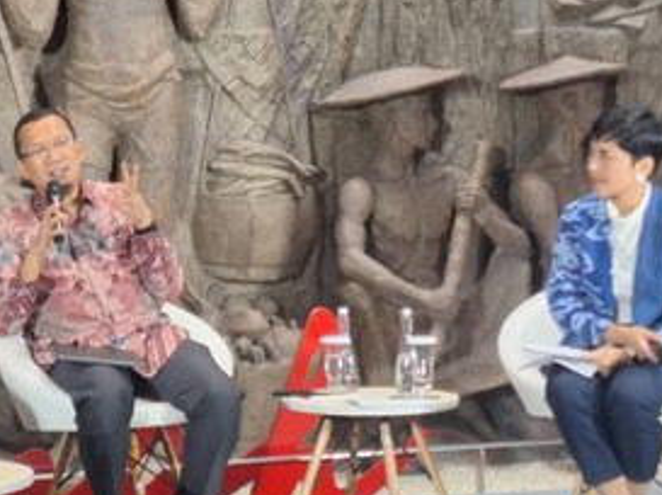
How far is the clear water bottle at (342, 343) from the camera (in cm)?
494.1
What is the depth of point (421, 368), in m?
4.773
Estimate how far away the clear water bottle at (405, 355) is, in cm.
476.6
